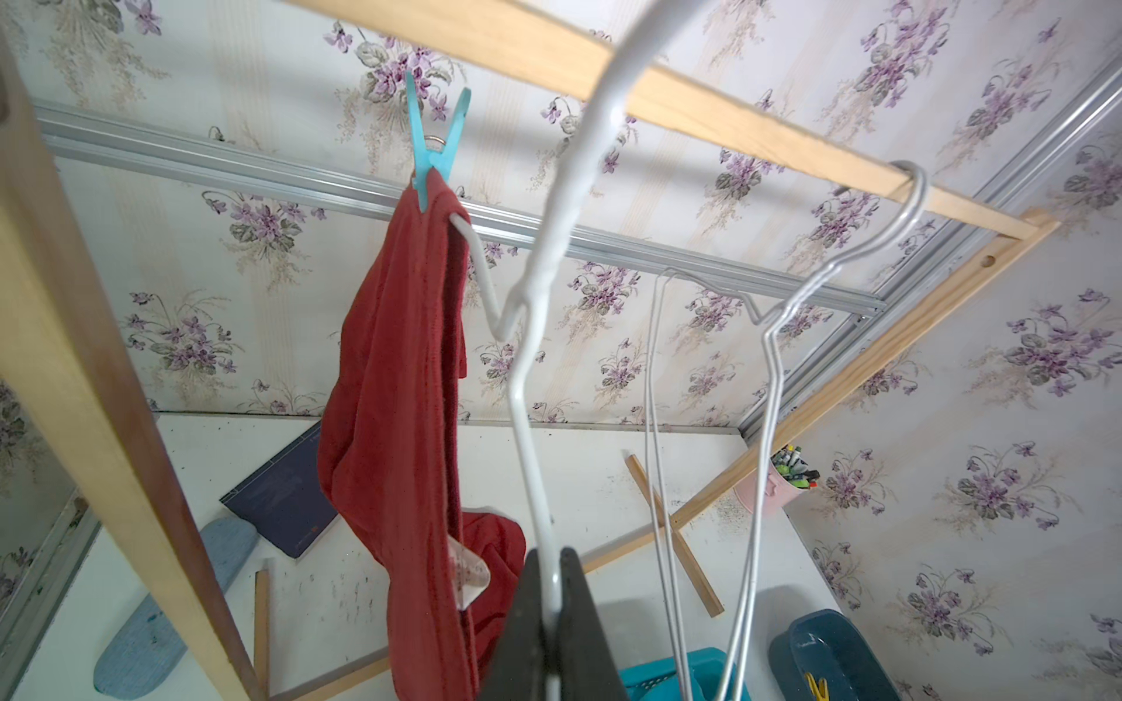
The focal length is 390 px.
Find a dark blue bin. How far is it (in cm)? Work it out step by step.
Pixel: (824, 648)
Edges: (768, 655), (873, 655)
Apparent size = 873 - 768 = 105 px
True size ≈ 17.1 cm
Depth = focal length * true size / apparent size = 390 * 17.1 / 105 = 63.5 cm
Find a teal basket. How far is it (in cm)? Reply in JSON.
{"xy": [644, 677], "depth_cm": 44.3}
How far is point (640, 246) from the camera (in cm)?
54.7
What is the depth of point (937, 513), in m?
0.675
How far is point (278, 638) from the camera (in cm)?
44.1
